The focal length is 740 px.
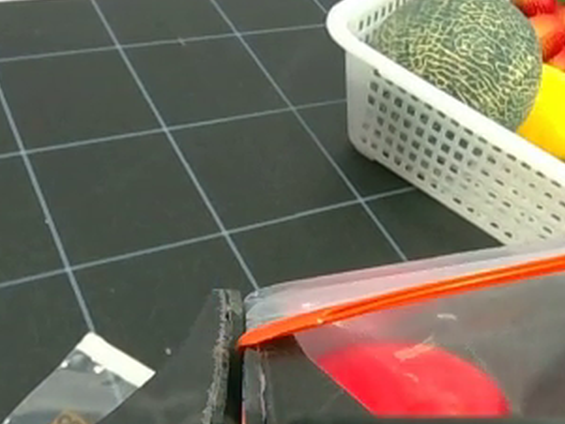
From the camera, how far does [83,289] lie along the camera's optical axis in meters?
0.427

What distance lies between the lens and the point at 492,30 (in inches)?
18.74

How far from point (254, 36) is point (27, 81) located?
0.675 feet

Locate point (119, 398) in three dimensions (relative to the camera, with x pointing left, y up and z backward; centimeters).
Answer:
(8.6, -9.8, -38.3)

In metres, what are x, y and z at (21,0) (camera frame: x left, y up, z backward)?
(0.222, 0.180, -0.622)

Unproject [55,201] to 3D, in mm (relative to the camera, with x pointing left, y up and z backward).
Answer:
(146, 7, -470)

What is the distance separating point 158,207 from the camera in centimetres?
48.6

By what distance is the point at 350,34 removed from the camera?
48.7 cm

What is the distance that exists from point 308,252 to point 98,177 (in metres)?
0.150

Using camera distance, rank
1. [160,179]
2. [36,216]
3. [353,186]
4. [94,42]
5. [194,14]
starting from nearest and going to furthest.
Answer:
1. [36,216]
2. [160,179]
3. [353,186]
4. [94,42]
5. [194,14]

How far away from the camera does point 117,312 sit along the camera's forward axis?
42.0 cm

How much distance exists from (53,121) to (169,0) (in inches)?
8.01

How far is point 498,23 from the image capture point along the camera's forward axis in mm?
480

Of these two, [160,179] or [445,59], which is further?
[160,179]

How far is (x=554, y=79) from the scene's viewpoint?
55.3cm

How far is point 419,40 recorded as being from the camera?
0.478 meters

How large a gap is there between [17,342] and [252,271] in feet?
0.482

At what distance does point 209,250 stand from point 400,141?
158 mm

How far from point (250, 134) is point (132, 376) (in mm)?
229

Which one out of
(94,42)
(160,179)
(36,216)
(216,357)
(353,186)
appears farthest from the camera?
(94,42)

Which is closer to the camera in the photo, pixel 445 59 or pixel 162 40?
pixel 445 59

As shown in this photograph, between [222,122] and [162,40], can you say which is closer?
[222,122]

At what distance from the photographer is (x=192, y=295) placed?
0.441 m
